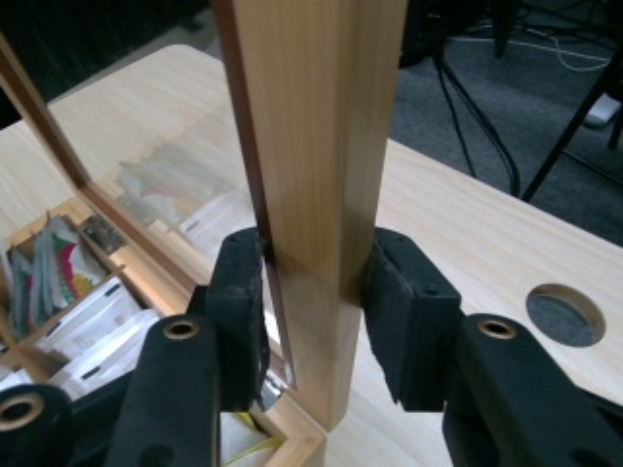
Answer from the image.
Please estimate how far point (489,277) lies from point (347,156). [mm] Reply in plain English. A string stretched from point (489,277) to point (347,156) would measure 299 millimeters.
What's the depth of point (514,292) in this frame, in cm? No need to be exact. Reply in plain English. Measured from the camera, point (514,292) is 32 centimeters away.
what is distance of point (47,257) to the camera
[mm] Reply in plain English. Relative to the camera, point (47,257) sits at a depth of 242 millimeters.
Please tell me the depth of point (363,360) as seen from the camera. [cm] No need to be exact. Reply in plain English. The camera is separated from point (363,360) by 29 centimeters.
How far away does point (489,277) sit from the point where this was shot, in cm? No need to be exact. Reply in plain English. Along the camera's viewing axis, point (489,277) is 33 centimeters out.
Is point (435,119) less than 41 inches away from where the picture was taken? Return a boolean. False
